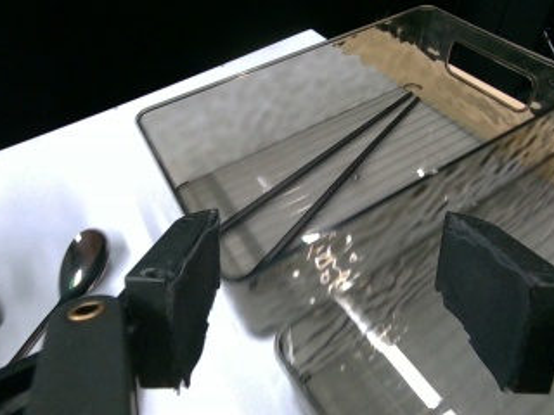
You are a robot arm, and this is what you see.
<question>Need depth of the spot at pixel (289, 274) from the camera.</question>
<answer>18.1 cm</answer>
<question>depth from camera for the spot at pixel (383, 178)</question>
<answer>29.2 cm</answer>
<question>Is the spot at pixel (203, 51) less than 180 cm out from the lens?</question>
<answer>yes</answer>
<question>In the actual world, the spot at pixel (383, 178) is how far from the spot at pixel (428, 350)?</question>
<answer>13.3 cm</answer>
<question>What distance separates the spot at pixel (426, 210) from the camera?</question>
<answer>21.4 cm</answer>
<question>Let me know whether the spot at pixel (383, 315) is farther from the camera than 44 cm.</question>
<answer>no</answer>
